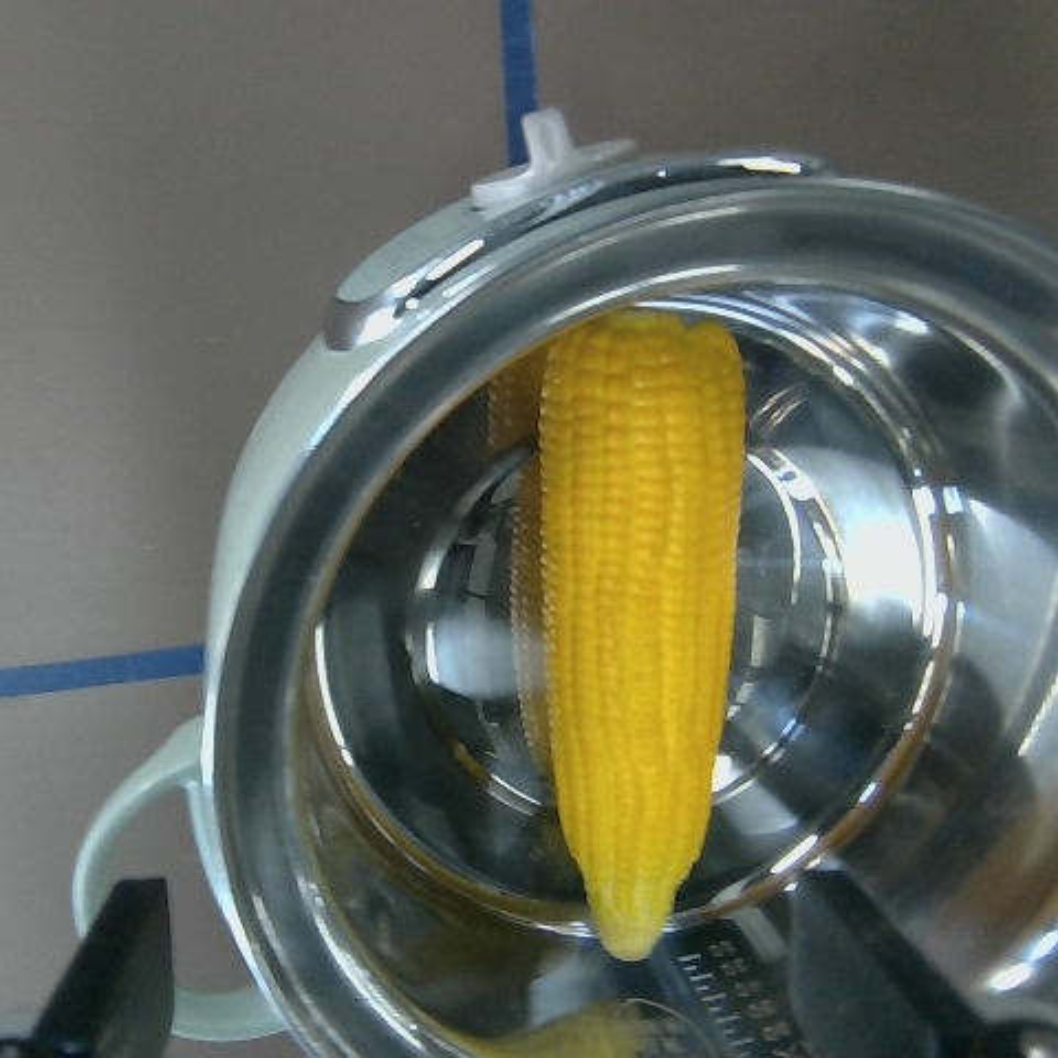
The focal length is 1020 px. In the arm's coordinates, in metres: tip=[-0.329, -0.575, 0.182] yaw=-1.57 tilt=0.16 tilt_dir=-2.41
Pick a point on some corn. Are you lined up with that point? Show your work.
Corn: pixel (644, 391)
Where the gripper would land: (386, 630)
Offset right in the picture: about 0.056 m
Offset up in the picture: about 0.071 m
Picture right, in the arm's axes = (cos(yaw), sin(yaw)) = (cos(-1.57), sin(-1.57)) = (0.001, -1.000)
Picture up, in the arm's axes = (-sin(yaw), cos(yaw)) = (1.000, 0.001)
Move = offset right * picture right + offset up * picture up = 0.056 * (0.001, -1.000) + 0.071 * (1.000, 0.001) = (0.071, -0.056) m
Target = tip + move = (-0.329, -0.575) + (0.071, -0.056) = (-0.258, -0.631) m
Length of the move = sqrt(0.071^2 + (-0.056)^2) = 0.090 m
Lined up (within 0.02 m)? 0.090 >= 0.02, so no
